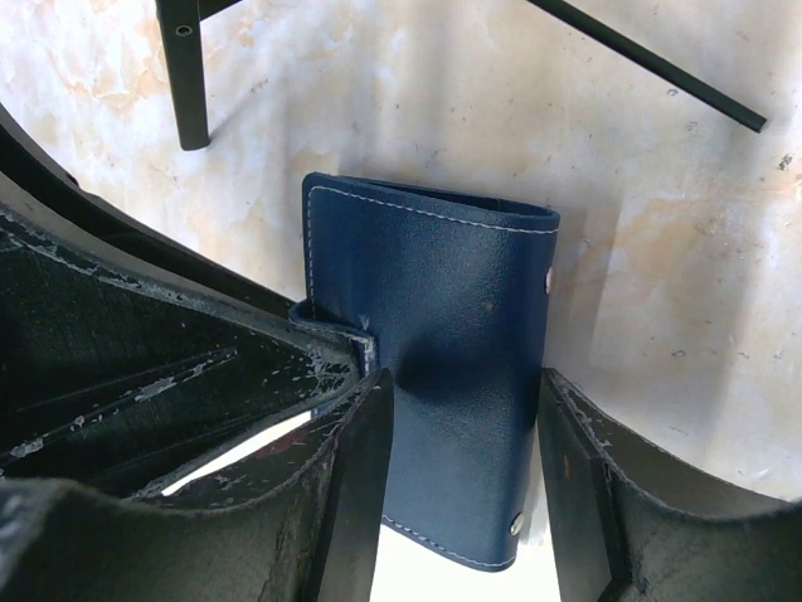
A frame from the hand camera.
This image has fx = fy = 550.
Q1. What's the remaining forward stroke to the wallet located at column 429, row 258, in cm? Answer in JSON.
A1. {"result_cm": 1.7}

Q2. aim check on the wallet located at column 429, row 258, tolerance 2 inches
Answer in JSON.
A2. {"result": true}

